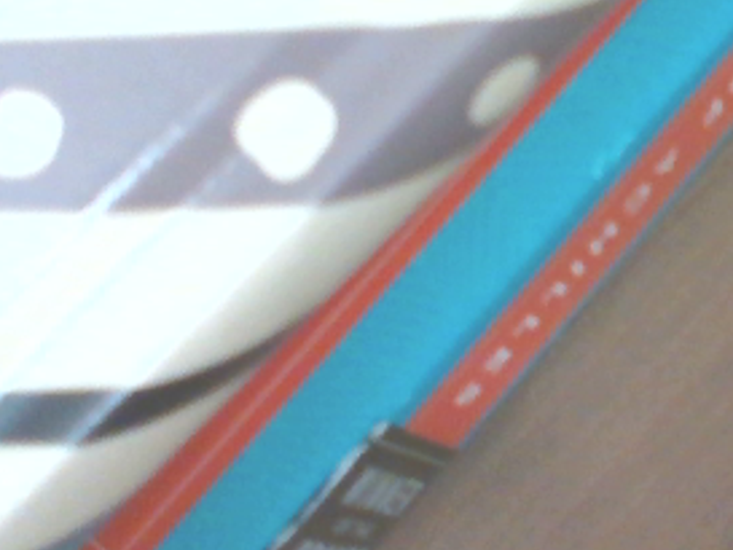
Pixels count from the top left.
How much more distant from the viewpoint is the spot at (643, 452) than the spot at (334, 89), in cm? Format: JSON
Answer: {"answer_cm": 7.6}
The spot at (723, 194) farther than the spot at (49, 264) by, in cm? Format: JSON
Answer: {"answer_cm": 7.6}
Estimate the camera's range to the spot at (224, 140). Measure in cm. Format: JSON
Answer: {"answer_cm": 9.7}
